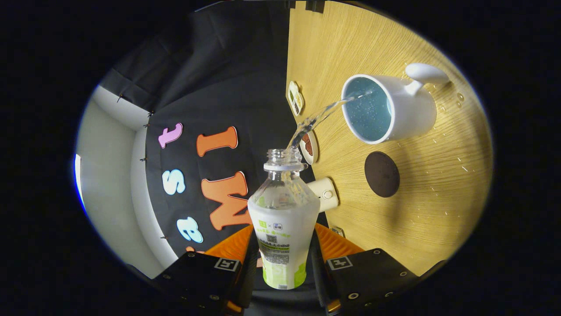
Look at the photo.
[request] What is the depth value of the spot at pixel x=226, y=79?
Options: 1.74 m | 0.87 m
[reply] 0.87 m
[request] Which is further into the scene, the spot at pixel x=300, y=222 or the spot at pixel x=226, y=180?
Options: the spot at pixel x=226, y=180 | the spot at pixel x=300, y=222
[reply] the spot at pixel x=226, y=180
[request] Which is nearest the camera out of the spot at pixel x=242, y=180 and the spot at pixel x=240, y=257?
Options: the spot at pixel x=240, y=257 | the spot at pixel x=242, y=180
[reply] the spot at pixel x=240, y=257
